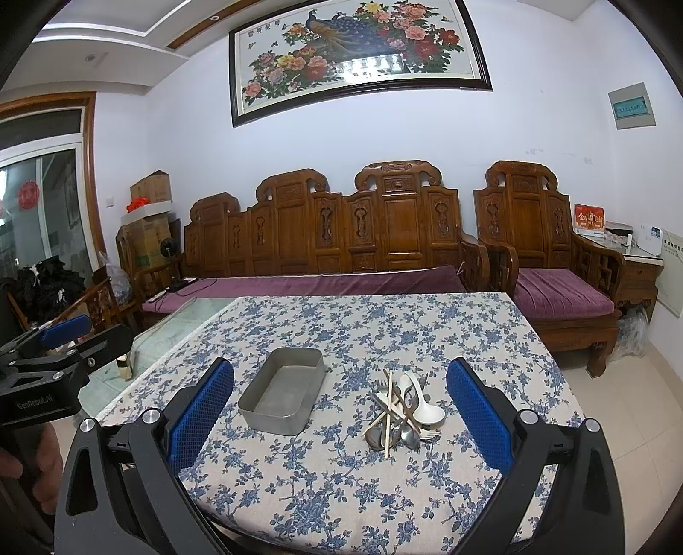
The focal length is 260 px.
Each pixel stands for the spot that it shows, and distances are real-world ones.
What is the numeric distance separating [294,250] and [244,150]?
0.863 metres

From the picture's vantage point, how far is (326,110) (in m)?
1.418

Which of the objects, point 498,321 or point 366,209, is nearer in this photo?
point 498,321

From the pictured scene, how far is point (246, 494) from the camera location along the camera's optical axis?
0.958 feet

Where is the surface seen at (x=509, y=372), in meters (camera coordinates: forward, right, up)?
(0.465, 0.370, -0.184)

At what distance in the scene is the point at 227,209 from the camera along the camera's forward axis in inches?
71.40

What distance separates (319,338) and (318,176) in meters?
1.206

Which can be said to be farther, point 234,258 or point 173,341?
point 234,258

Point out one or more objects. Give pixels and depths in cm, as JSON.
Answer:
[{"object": "wooden bench", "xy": [341, 230], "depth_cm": 159.8}, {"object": "metal tray", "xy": [281, 391], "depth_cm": 52.8}, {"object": "table", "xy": [490, 341], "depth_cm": 58.0}, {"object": "fork", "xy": [429, 433], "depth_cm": 37.0}, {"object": "white spoon", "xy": [427, 407], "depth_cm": 41.9}, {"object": "flowered tablecloth", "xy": [341, 490], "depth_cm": 29.9}]

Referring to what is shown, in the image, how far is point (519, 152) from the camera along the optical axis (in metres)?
1.185

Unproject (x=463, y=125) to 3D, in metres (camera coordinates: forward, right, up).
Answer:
(1.239, 0.749, 0.984)

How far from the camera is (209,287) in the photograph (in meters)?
1.671

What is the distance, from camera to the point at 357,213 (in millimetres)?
1560

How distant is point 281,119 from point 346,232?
0.929 m

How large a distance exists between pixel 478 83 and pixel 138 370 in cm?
218.0

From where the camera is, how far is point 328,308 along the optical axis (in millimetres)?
892

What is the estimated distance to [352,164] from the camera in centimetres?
151.4

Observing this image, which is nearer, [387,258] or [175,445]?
[175,445]
